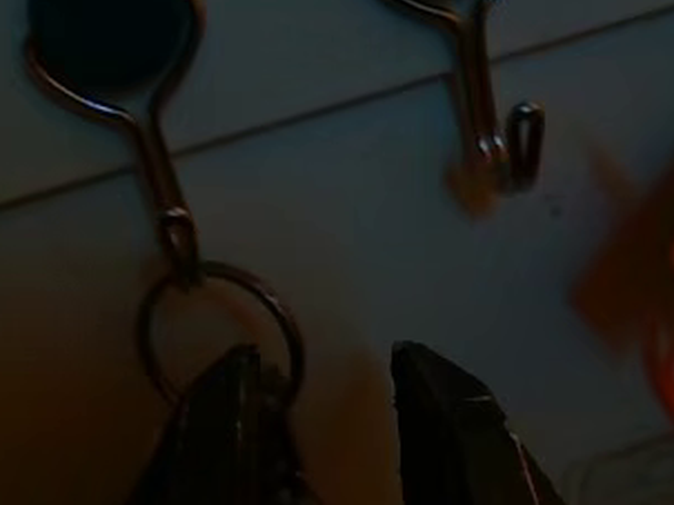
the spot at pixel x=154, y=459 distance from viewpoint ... 4 inches
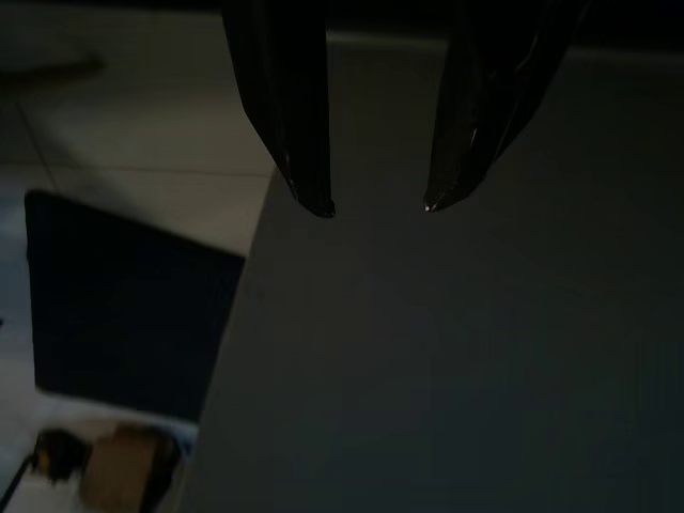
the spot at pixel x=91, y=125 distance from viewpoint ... 31 inches
